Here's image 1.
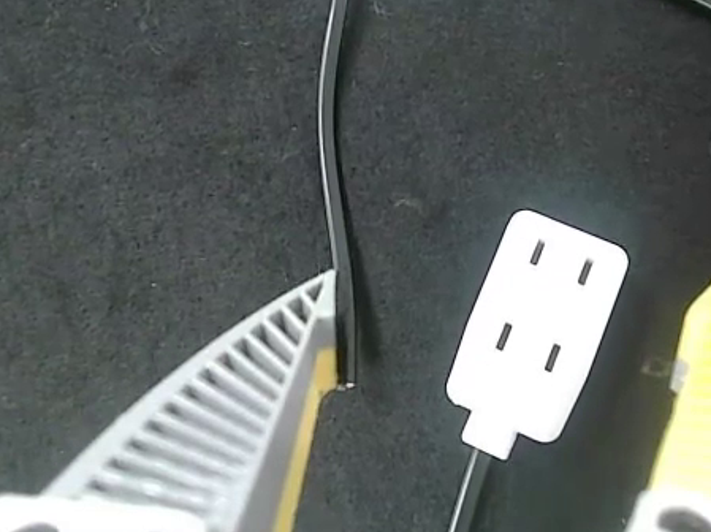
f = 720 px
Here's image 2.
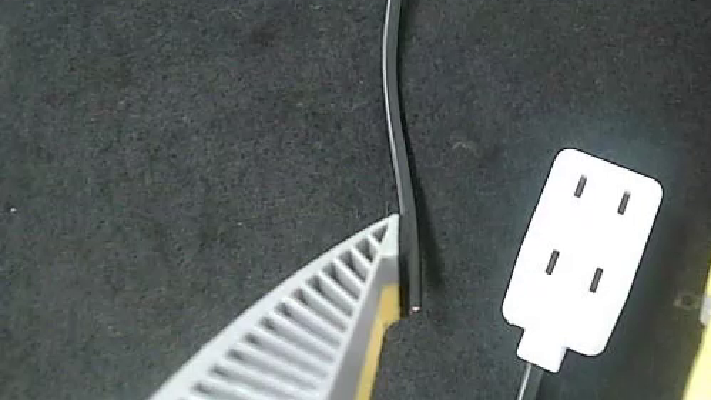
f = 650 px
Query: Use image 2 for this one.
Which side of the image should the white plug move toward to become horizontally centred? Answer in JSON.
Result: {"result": "left"}
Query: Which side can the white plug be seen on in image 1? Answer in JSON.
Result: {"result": "right"}
